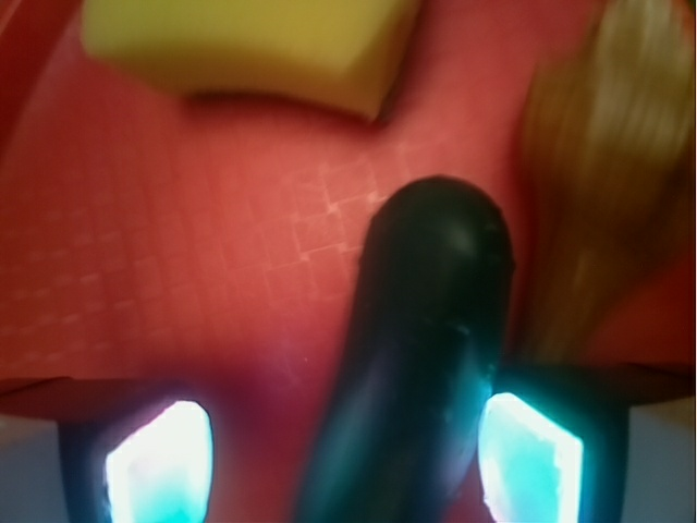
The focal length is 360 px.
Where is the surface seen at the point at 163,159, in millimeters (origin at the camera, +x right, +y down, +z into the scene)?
(-46, -29, 97)

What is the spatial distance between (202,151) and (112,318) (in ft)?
0.174

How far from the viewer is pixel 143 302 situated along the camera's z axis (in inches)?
3.84

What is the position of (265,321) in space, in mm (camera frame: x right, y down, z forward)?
(-17, 14, 94)

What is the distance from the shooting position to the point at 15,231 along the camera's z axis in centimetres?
10.2

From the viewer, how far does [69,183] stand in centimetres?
10.0

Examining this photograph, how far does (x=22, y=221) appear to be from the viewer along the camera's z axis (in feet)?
0.335

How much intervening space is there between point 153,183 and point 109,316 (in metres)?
0.039

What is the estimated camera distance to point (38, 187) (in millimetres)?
102

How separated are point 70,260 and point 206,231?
0.143ft

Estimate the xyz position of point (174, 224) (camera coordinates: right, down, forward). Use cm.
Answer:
(-4.2, -1.1, 9.7)

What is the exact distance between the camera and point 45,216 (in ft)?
0.333

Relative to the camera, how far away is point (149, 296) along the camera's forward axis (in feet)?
0.319

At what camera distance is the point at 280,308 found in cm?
9.3

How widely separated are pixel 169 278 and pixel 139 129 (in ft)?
0.141

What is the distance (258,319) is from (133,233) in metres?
0.043

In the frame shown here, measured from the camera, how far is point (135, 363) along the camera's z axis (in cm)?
9.8
